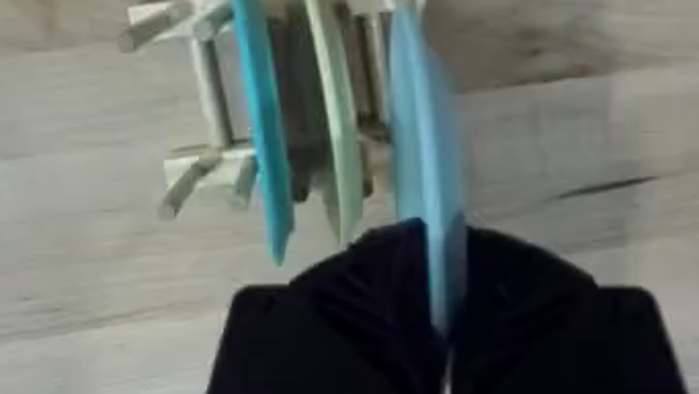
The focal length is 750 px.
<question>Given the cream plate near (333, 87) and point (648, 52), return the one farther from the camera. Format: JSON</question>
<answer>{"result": "point (648, 52)"}</answer>
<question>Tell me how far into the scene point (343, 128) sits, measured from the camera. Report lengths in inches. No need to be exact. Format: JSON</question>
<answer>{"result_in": 9}</answer>
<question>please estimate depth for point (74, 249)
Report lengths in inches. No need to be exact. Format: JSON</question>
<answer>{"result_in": 15}</answer>
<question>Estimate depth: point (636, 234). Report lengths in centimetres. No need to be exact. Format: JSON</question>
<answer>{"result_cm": 38}</answer>
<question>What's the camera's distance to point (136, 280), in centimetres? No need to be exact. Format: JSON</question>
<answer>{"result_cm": 38}</answer>
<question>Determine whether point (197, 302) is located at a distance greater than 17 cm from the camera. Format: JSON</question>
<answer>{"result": true}</answer>
